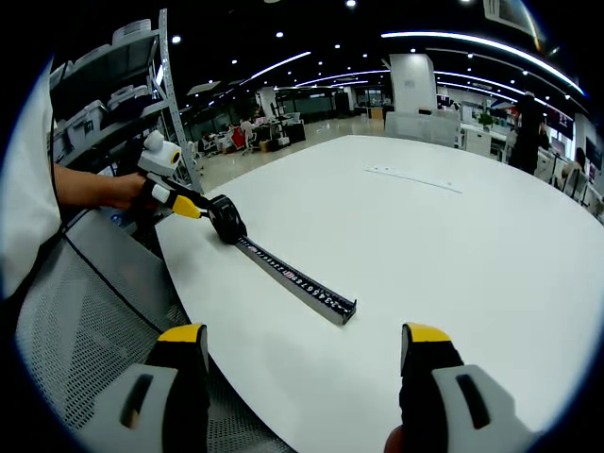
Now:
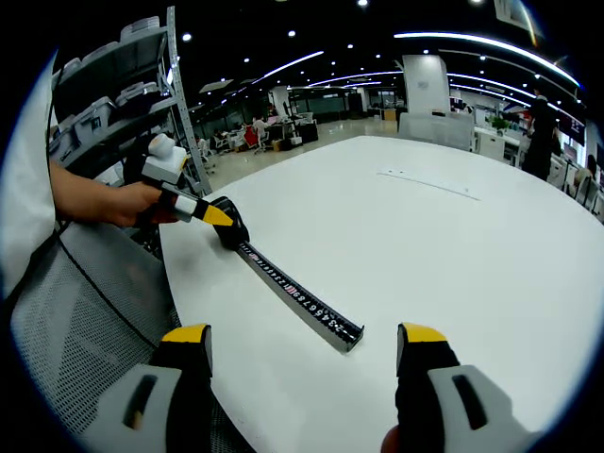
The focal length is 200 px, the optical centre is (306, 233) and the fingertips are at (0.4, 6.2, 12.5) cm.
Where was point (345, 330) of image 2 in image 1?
[340, 305]
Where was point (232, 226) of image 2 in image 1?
[231, 223]
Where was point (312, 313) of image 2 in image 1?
[310, 293]
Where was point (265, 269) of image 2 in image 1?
[264, 259]
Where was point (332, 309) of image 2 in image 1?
[328, 289]
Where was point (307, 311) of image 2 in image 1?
[305, 292]
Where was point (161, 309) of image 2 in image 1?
[165, 303]
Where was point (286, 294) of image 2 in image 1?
[286, 279]
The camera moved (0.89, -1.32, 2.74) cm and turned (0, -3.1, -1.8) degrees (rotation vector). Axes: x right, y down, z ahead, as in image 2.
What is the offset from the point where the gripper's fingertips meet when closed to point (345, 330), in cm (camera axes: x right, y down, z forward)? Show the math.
In image 1: (340, 305)
Lens distortion: too large to triangulate
Depth ≈ 17.8 cm
Right of the camera ≈ 3.9 cm
Down from the camera ≈ 9.6 cm
Offset = (right, down, depth) − fingertips = (3.9, 9.6, 17.8) − (0.4, 6.2, 12.5) = (3.5, 3.4, 5.3) cm
Between the fingers? no
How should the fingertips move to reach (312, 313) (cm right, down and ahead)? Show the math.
In image 1: (310, 293)
Lens distortion: too large to triangulate
Depth ≈ 20.5 cm
Right of the camera ≈ 0.7 cm
Down from the camera ≈ 8.8 cm
Offset = (right, down, depth) − fingertips = (0.7, 8.8, 20.5) − (0.4, 6.2, 12.5) = (0.3, 2.6, 8.0) cm
Between the fingers? no
